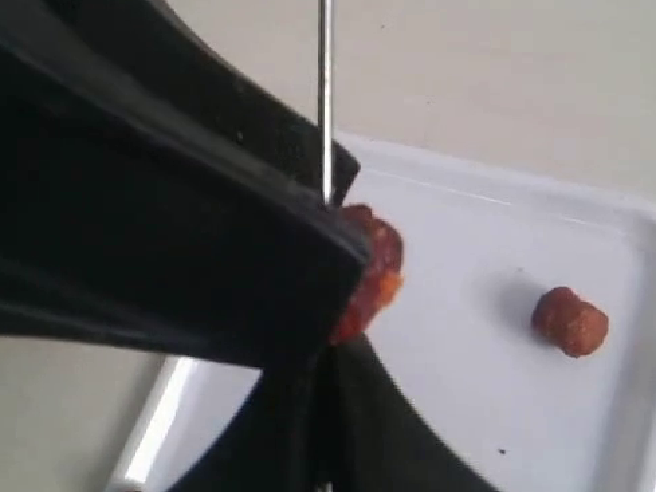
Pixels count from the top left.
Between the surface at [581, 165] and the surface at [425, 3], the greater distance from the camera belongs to the surface at [425, 3].
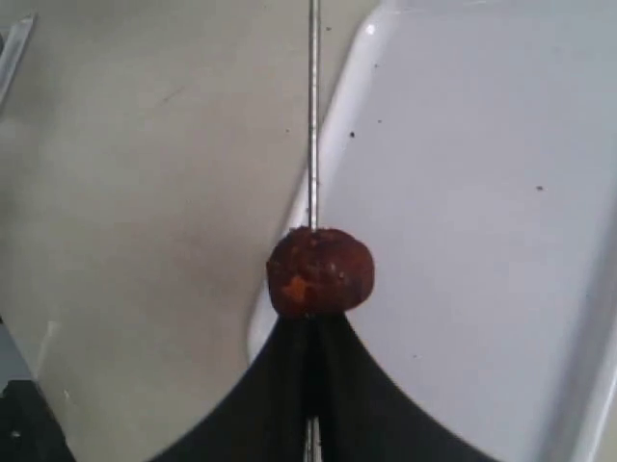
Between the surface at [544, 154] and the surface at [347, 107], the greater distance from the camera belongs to the surface at [347, 107].
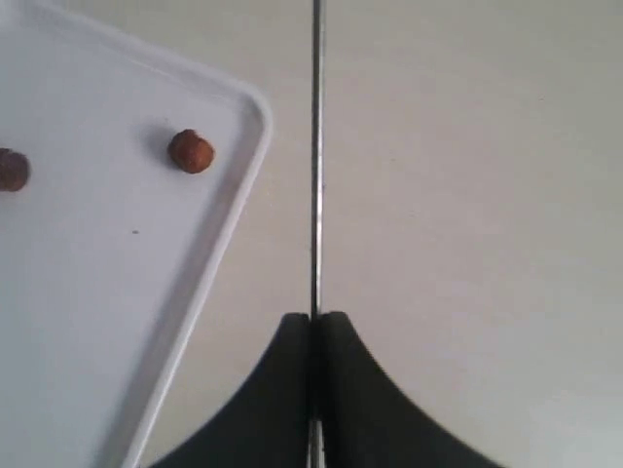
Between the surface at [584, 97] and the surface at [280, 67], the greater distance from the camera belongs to the surface at [584, 97].
